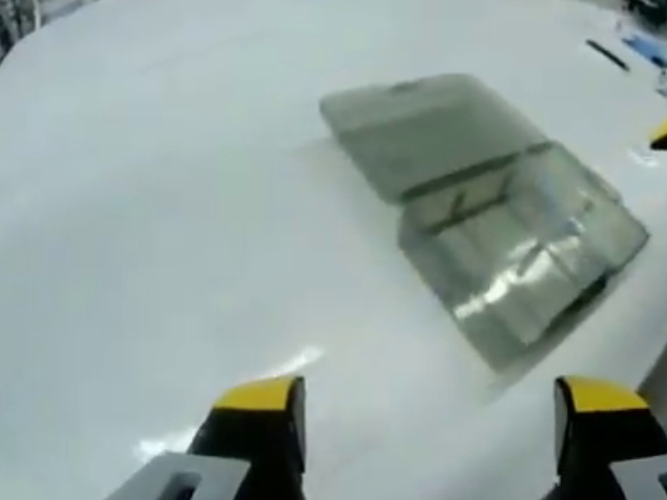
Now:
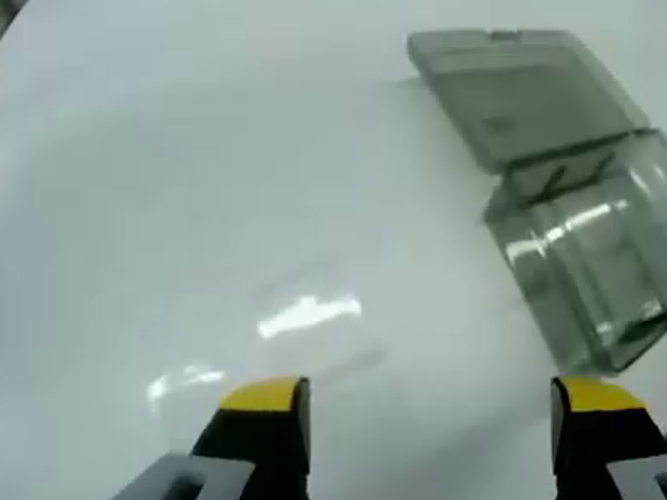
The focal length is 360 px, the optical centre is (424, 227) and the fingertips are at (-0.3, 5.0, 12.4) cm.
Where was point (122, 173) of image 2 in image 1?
[88, 242]
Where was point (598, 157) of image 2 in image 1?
[499, 177]
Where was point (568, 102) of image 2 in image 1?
[465, 133]
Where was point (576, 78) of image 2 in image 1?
[474, 112]
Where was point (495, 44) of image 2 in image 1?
[398, 96]
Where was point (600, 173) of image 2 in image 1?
[505, 191]
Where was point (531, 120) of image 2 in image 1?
[429, 155]
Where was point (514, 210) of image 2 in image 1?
[424, 235]
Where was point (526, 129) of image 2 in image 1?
[423, 163]
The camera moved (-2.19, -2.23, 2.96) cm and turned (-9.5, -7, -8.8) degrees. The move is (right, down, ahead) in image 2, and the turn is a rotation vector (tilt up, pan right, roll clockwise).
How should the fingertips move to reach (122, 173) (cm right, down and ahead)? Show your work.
Same point in image 1: (88, 242)
Lens distortion: too large to triangulate
Estimated depth ≈ 17.8 cm
Right of the camera ≈ -20.5 cm
Down from the camera ≈ -3.7 cm
Offset = (right, down, depth) − fingertips = (-20.5, -3.7, 17.8) − (-0.3, 5.0, 12.4) = (-20.2, -8.7, 5.4) cm
Between the fingers? no
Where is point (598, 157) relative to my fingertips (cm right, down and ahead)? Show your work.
Same point in image 1: (499, 177)
Lens distortion: too large to triangulate
Estimated depth ≈ 22.3 cm
Right of the camera ≈ 12.0 cm
Down from the camera ≈ -4.8 cm
Offset = (right, down, depth) − fingertips = (12.0, -4.8, 22.3) − (-0.3, 5.0, 12.4) = (12.3, -9.8, 9.9) cm
Between the fingers? no
